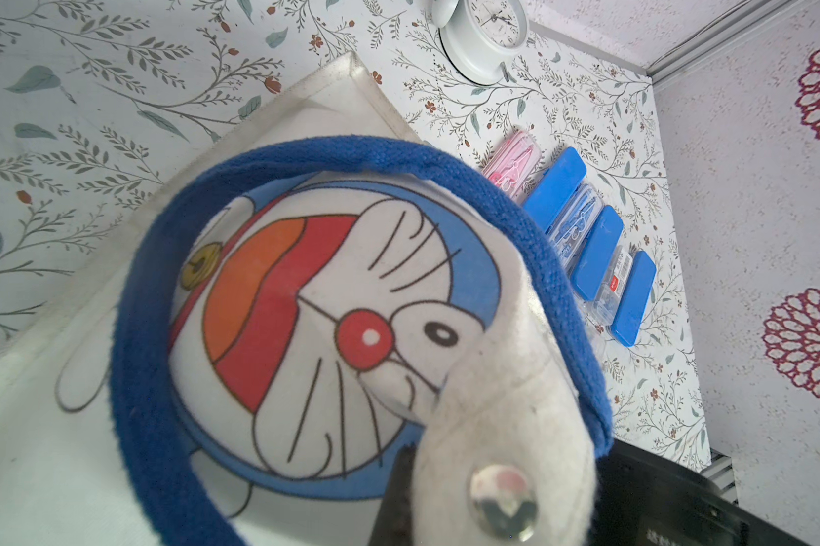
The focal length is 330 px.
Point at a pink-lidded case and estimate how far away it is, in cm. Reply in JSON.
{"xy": [515, 159], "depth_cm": 44.3}
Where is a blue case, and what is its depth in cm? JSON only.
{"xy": [631, 311], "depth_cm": 52.8}
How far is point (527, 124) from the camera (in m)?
0.47
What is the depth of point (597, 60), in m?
0.58
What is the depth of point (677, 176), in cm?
69.4
